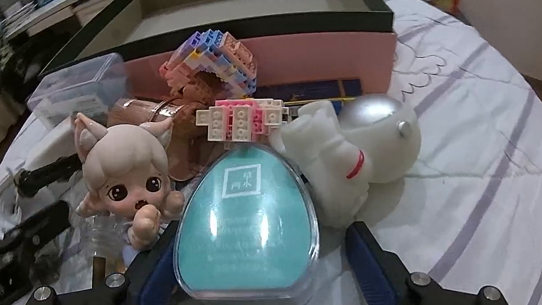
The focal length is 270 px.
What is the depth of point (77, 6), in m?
0.919
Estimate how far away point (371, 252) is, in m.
0.085
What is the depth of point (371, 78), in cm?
16.7
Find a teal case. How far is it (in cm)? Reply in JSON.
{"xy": [247, 233], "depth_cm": 9.2}
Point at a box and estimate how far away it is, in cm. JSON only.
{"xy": [90, 87], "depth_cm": 14.2}
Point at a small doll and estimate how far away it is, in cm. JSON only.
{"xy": [124, 159], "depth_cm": 9.7}
